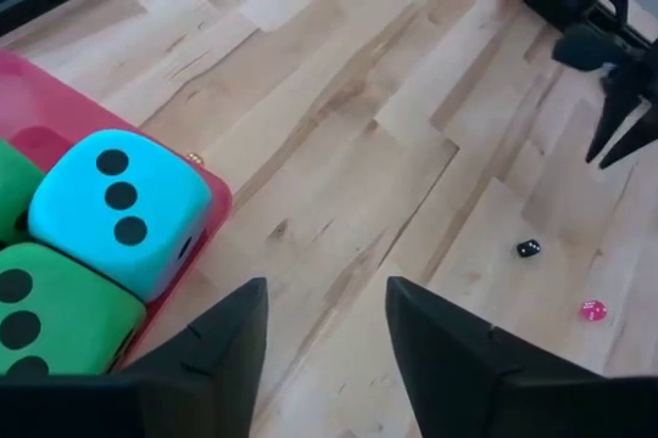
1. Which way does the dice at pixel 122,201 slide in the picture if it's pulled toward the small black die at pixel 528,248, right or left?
Right
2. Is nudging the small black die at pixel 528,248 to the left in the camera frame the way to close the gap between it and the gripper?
Yes
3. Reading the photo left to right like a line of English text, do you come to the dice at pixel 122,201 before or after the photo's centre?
Before
